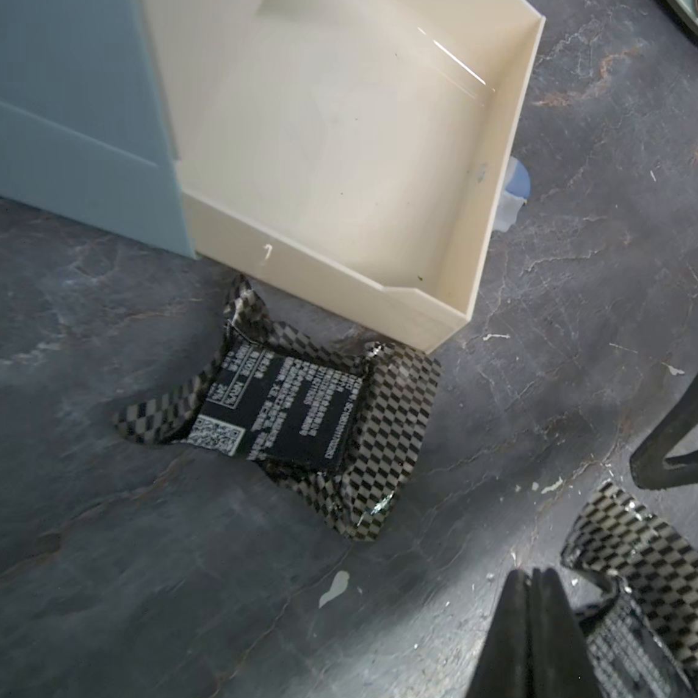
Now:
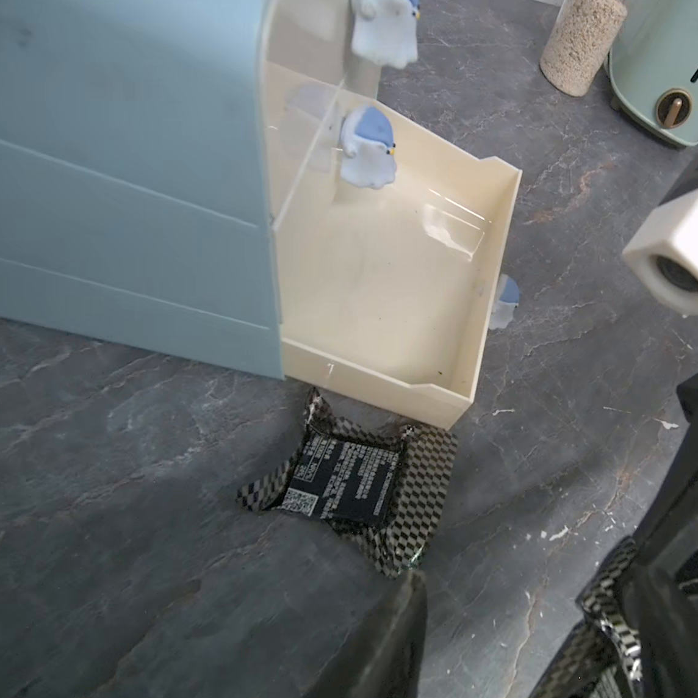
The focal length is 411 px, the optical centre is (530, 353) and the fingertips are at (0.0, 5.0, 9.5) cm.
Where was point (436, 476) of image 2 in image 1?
[411, 411]
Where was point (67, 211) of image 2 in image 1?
out of view
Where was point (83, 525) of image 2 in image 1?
out of view
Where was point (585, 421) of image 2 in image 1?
[588, 357]
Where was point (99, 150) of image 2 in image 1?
out of view
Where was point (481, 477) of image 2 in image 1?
[466, 415]
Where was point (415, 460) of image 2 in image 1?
[384, 389]
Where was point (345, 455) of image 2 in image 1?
[286, 375]
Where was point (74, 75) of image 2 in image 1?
out of view
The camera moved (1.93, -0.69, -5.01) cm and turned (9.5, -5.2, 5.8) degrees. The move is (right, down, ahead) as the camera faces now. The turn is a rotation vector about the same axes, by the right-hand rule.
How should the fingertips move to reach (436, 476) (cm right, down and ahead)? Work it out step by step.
Same point in image 1: (411, 411)
Lens distortion: small
With the camera's turn undone = (411, 411) rotated by (-9.5, 5.2, -5.8) degrees = (457, 491)
Shift in x = 457 - 436 = 21 px
Pixels from centre = 457 - 530 = -73 px
Depth = (focal length * move right - pixels from centre * move ahead) / shift = (411 * 1.93 - (-73) * (-5.01)) / 21 = (793.23 - 365.73) / 21 = 427.5 / 21 = 20.4 cm
Right of the camera ≈ -4.6 cm
Down from the camera ≈ 5.7 cm
From the fingertips = (right, down, depth) - fingertips = (-4.6, 5.7, 20.4) - (0.0, 5.0, 9.5) = (-4.6, 0.7, 10.9) cm
Between the fingers? no
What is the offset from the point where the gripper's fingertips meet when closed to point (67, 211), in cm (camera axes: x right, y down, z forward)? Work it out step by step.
Same point in image 1: out of view, so can't triangulate
Depth by eye ≈ 11.6 cm
Right of the camera ≈ -13.1 cm
Down from the camera ≈ -3.8 cm
From the fingertips = (right, down, depth) - fingertips = (-13.1, -3.8, 11.6) - (0.0, 5.0, 9.5) = (-13.1, -8.8, 2.1) cm
Between the fingers? no
